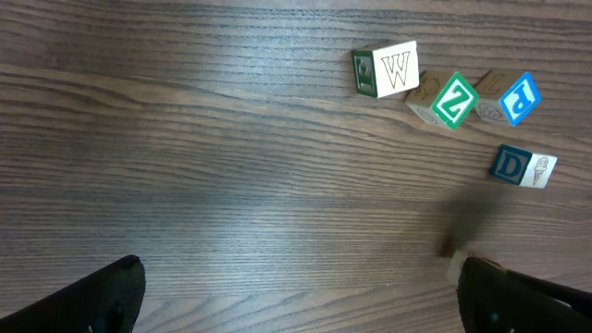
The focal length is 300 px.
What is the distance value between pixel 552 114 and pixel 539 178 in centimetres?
6.9

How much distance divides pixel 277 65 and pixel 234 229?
0.400 ft

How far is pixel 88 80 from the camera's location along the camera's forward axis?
169 millimetres

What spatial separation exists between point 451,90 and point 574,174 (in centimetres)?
22.2

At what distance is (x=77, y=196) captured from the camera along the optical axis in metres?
0.19

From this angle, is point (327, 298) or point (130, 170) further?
point (327, 298)

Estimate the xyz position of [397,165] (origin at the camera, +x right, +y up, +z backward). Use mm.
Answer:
(82, 2, -246)

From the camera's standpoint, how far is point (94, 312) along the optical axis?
0.235 ft

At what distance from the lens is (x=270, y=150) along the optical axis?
0.697ft

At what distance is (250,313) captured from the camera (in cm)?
25.5

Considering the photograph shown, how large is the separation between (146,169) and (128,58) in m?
0.07

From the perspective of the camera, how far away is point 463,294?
3.55 inches

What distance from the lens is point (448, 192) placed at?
0.27 m

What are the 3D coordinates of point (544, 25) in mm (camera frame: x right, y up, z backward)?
(200, 115, -241)

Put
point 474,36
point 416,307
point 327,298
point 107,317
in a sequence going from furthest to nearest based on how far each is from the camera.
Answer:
point 416,307 > point 327,298 > point 474,36 > point 107,317

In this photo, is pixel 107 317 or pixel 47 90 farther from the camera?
pixel 47 90

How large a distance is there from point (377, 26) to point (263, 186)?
0.14m

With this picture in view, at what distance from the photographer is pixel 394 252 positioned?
10.91 inches

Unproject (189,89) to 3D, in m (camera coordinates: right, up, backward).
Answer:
(-0.067, 0.048, -0.185)

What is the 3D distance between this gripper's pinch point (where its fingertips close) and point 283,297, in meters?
0.18

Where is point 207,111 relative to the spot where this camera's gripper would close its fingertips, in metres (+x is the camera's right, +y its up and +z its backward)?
(-0.056, 0.069, -0.097)

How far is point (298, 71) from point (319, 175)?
7.7 centimetres

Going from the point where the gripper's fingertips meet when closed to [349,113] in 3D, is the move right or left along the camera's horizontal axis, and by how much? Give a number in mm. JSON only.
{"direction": "right", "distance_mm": 39}

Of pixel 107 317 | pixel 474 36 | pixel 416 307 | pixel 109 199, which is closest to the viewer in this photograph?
pixel 107 317

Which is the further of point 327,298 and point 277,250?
point 327,298

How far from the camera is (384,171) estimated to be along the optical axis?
245 millimetres

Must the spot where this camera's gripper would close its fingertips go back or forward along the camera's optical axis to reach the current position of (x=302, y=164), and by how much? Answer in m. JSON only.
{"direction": "forward", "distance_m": 0.127}
